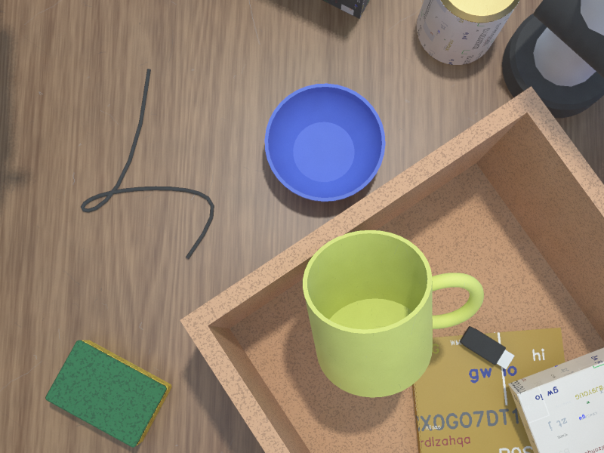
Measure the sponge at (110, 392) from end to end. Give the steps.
Physical size ≈ 9.0 cm
Edge pixels: (62, 367), (155, 417)
Apparent size = √((155 − 62)² + (417 − 367)²) = 106 px
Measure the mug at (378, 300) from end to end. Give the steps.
Physical size ≈ 11.1 cm
Edge pixels: (321, 368), (421, 252)
Apparent size = √((421 − 321)² + (368 − 252)²) = 153 px
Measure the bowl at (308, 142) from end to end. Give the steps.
Physical size ≈ 10.5 cm
Edge pixels: (265, 142), (384, 142)
Apparent size = 384 − 265 = 119 px
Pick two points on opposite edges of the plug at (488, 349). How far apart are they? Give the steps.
Physical size ≈ 4.6 cm
Edge pixels: (464, 334), (510, 362)
Apparent size = √((510 − 464)² + (362 − 334)²) = 54 px
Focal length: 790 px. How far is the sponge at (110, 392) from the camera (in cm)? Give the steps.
Distance = focal length × physical size ÷ apparent size = 790 × 9.0 ÷ 106 = 67.1 cm
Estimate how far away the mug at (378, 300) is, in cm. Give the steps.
Distance = focal length × physical size ÷ apparent size = 790 × 11.1 ÷ 153 = 57.3 cm
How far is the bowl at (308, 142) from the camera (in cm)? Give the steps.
Distance = focal length × physical size ÷ apparent size = 790 × 10.5 ÷ 119 = 69.7 cm
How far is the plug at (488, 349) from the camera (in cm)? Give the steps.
Distance = focal length × physical size ÷ apparent size = 790 × 4.6 ÷ 54 = 67.3 cm
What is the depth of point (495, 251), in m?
0.719
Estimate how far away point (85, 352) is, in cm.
67.7
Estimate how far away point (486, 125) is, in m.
0.563
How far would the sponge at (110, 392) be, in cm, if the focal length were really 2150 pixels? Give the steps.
Distance = focal length × physical size ÷ apparent size = 2150 × 9.0 ÷ 106 = 182.5 cm
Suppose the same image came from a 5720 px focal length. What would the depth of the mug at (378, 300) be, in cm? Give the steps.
Distance = focal length × physical size ÷ apparent size = 5720 × 11.1 ÷ 153 = 415.0 cm
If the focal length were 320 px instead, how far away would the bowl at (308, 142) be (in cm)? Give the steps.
Distance = focal length × physical size ÷ apparent size = 320 × 10.5 ÷ 119 = 28.2 cm
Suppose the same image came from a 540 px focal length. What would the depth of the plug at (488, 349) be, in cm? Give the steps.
Distance = focal length × physical size ÷ apparent size = 540 × 4.6 ÷ 54 = 46.0 cm
